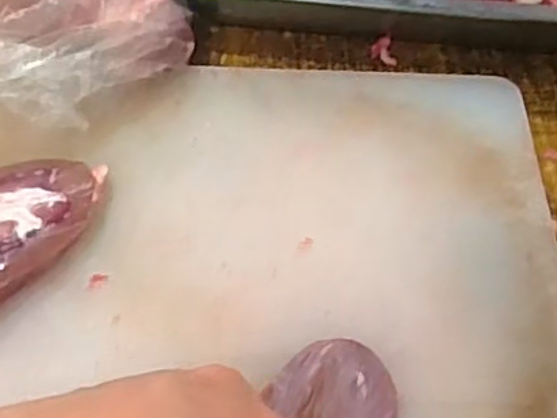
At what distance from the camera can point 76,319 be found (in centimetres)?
32.7

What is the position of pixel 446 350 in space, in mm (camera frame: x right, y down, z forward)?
(73, 61, 322)

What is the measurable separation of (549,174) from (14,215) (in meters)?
0.264

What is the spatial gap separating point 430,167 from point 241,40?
14.6 cm

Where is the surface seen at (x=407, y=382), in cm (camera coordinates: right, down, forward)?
(5.4, 7.2, 31.4)

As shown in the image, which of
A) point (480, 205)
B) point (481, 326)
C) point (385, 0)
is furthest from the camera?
point (385, 0)

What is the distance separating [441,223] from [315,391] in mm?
107

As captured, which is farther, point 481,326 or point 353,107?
point 353,107

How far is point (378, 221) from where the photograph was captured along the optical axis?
1.179ft

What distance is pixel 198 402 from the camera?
205 millimetres

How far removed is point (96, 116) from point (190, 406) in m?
0.222

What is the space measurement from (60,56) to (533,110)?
0.255 metres

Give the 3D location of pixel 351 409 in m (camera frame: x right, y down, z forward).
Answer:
(0.029, 0.078, 0.299)

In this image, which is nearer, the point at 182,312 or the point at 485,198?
the point at 182,312

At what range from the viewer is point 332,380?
0.306m

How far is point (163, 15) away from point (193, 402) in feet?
0.819

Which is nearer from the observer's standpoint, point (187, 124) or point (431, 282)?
point (431, 282)

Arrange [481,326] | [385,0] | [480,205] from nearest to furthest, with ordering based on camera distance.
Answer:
[481,326]
[480,205]
[385,0]

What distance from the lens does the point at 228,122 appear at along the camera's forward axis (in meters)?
0.396

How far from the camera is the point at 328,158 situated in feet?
1.254

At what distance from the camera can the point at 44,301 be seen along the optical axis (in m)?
0.329

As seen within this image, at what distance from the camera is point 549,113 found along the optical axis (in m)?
0.416

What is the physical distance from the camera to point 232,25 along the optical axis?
1.495ft
